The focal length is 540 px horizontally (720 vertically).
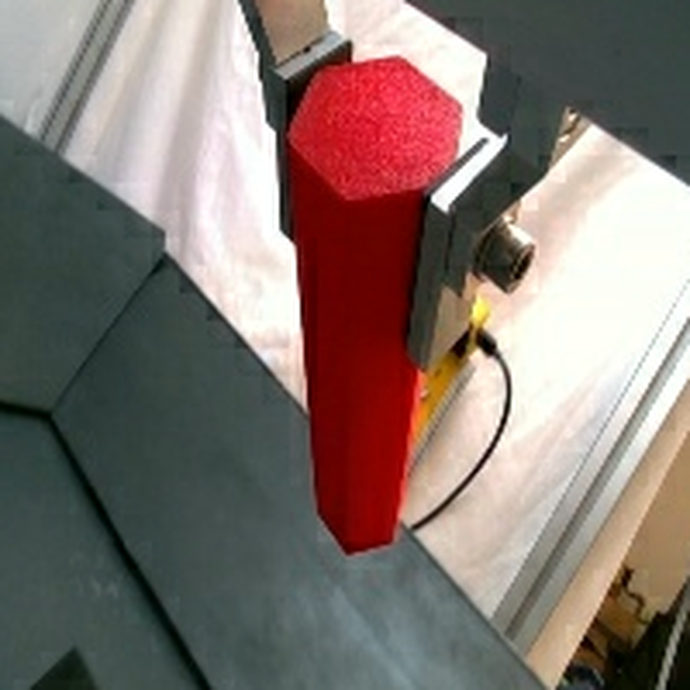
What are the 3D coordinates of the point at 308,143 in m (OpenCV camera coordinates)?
(-0.009, -0.035, 0.128)

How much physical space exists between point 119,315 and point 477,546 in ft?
1.446

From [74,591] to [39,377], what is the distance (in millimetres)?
199

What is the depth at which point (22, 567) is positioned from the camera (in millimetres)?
369

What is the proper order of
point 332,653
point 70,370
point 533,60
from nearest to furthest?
1. point 533,60
2. point 332,653
3. point 70,370

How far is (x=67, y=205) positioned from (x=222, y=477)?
0.277 m

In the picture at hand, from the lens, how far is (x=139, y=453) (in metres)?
0.507

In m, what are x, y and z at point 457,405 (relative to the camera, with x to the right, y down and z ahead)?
(0.124, 0.051, 0.601)

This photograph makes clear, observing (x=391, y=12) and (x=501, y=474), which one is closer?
(x=501, y=474)

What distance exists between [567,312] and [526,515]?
0.168 meters

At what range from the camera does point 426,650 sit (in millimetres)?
432

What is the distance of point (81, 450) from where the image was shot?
1.657ft

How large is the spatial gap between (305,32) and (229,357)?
475 mm

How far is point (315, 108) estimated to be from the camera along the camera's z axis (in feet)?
0.435

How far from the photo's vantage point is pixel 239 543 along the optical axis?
0.466 meters

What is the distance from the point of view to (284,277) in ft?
2.348

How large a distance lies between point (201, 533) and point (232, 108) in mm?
529

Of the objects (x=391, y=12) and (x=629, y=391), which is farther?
(x=391, y=12)

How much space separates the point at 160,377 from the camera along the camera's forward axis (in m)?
0.563

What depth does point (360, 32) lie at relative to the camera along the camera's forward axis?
775 mm

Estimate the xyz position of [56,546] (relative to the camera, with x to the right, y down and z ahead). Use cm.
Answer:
(-22.4, 11.8, 40.8)

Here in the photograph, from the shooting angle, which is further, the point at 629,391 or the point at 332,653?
the point at 629,391

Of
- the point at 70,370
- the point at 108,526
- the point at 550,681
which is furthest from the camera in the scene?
the point at 70,370
